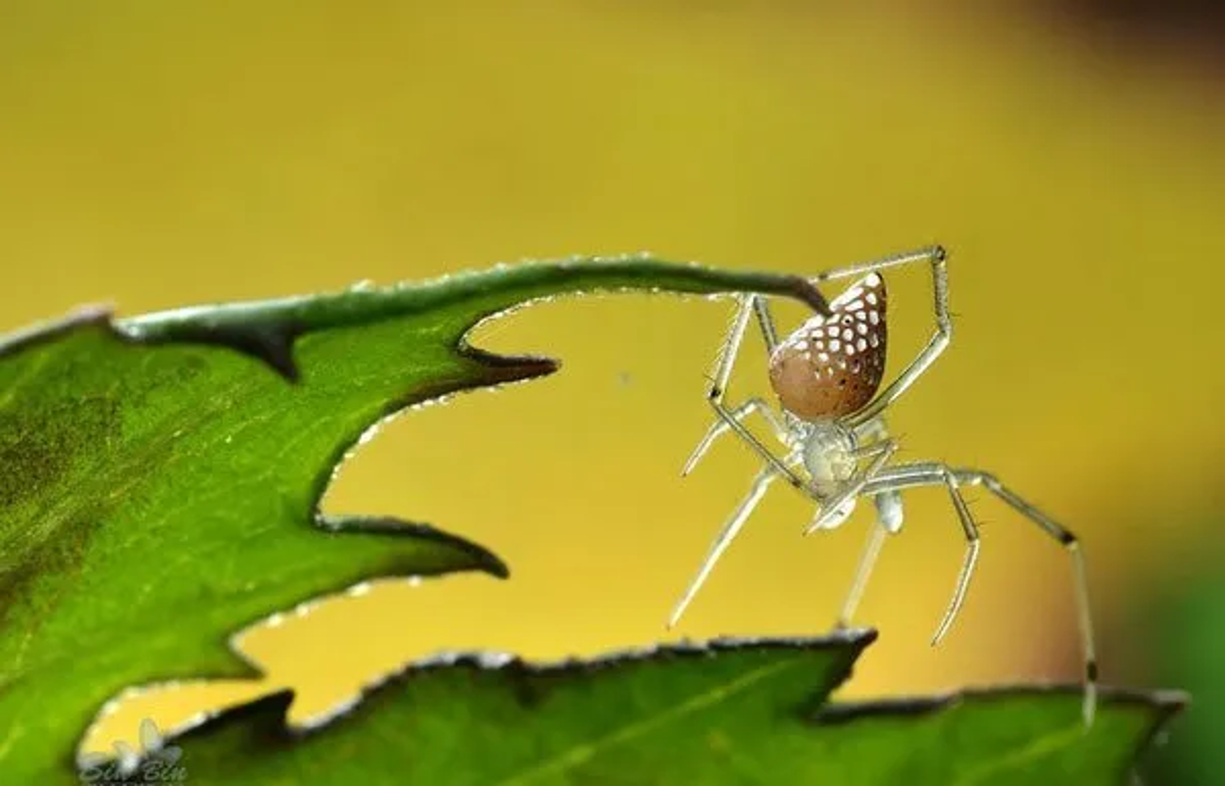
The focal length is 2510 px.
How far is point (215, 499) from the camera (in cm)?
3.2
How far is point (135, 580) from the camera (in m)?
0.03
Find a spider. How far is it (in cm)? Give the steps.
Pixel: (856, 435)
Edge pixels: (742, 297), (1093, 713)
Span in pixels = √((1093 - 742)² + (713 - 297)²) = 544 px
Real span ≈ 1.0 cm
Depth = focal length × real span / span in pixels = 2510 × 1.0 / 544 = 4.6 cm
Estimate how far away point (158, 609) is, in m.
0.03
